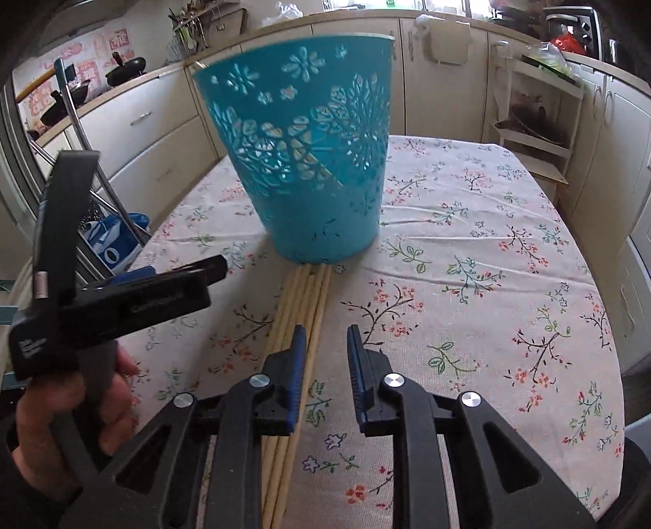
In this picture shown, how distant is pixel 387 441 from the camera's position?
10.8 cm

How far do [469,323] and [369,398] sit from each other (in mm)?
108

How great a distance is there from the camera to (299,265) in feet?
0.657

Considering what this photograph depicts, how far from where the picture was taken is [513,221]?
0.198 metres

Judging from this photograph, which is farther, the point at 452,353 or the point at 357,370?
the point at 452,353

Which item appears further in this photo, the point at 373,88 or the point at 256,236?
the point at 256,236

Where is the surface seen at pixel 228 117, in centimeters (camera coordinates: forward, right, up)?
(10.9, -5.3, 8.4)

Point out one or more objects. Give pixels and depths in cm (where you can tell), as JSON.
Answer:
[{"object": "teal cut-out basket", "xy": [309, 163], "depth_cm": 12.7}, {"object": "white shelf rack", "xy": [536, 142]}]

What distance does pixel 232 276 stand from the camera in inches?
7.92

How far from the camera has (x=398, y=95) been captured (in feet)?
2.820

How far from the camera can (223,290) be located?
0.192 m

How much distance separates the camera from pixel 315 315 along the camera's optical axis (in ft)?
0.539

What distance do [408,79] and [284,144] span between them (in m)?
1.072

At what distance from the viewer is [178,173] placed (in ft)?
3.717

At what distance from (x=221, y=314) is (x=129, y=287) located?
97mm

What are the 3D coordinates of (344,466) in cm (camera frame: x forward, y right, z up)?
(10.2, 0.9, -10.2)

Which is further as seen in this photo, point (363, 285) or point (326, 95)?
point (363, 285)

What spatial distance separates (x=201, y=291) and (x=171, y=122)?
1467 mm
